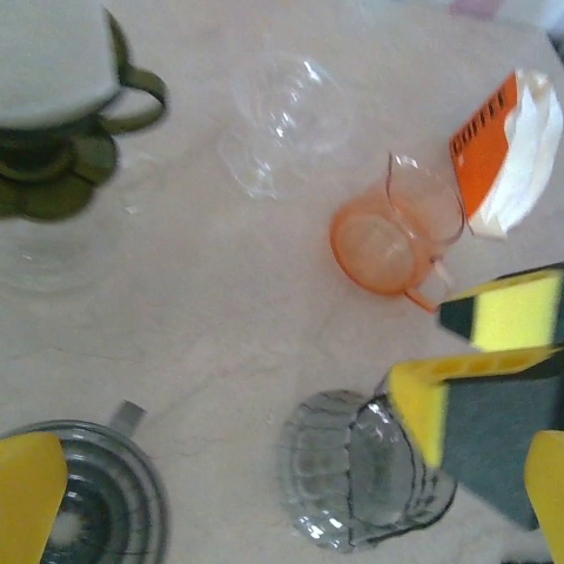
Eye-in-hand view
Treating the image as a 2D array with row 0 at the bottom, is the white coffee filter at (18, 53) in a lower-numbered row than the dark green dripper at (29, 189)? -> no
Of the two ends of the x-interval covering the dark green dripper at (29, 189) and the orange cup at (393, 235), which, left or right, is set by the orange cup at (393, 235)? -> right
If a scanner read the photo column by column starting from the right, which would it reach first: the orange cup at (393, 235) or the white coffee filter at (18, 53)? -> the orange cup
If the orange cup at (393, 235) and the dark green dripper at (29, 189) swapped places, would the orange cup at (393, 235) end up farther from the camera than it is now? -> no
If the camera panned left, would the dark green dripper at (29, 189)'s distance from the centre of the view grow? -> no
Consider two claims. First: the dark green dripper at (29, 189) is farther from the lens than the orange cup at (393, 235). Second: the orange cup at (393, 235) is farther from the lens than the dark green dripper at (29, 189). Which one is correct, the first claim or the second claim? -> the second claim
